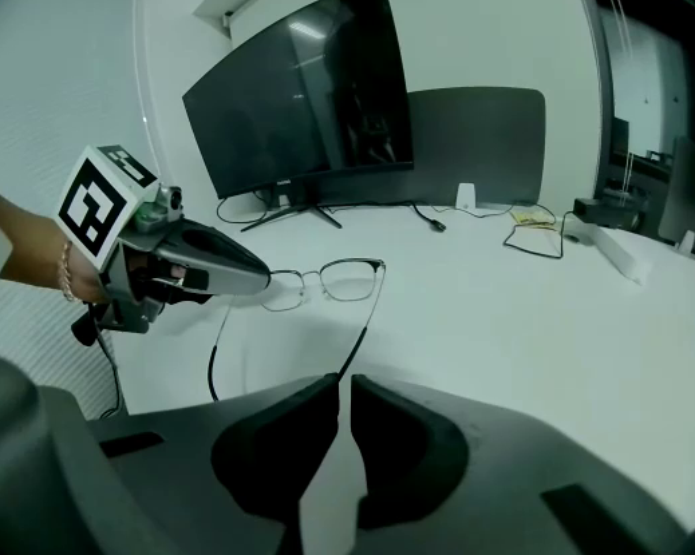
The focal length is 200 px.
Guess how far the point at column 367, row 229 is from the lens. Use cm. 40.0cm
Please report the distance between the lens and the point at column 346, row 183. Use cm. 51.6cm
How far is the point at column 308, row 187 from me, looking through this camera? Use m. 0.570m
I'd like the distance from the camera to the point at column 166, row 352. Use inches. 7.7in
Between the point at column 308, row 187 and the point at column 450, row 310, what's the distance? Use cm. 53.3cm
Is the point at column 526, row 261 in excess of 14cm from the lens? yes
